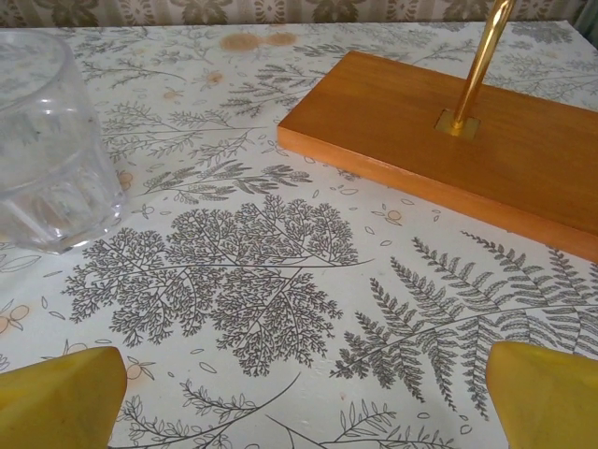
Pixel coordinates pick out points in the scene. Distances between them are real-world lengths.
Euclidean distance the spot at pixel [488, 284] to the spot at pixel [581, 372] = 0.125 m
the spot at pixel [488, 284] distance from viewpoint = 0.190 m
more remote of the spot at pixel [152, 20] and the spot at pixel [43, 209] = the spot at pixel [152, 20]
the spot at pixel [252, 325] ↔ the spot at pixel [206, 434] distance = 0.050 m
